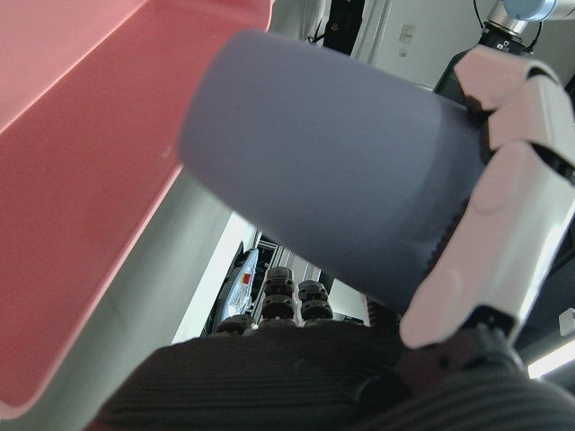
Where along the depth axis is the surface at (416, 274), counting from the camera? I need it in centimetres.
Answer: 10.6 cm
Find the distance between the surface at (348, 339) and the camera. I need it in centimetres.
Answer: 9.4 cm
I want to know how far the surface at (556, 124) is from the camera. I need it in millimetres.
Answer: 77 mm
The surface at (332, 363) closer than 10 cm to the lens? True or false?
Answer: True
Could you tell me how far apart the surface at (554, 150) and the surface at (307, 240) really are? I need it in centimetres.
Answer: 6.1 cm
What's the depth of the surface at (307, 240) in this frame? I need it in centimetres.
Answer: 11.4 cm
